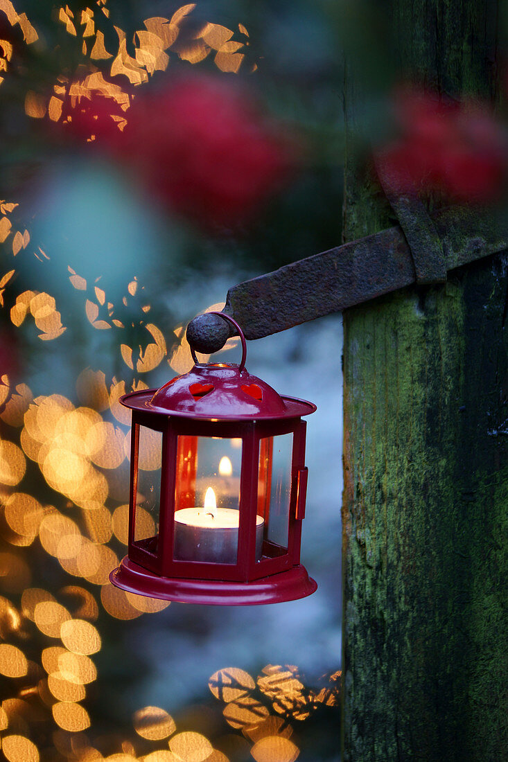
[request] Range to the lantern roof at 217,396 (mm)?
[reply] 392 millimetres
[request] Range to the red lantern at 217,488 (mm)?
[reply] 428 millimetres
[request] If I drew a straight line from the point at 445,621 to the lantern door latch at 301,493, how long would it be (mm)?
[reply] 94 millimetres
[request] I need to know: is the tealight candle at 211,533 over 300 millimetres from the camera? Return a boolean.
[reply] True
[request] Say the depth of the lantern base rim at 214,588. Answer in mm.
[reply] 397 millimetres
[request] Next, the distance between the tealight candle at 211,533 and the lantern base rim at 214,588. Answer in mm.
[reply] 25 millimetres
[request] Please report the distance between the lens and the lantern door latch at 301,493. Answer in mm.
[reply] 423 millimetres
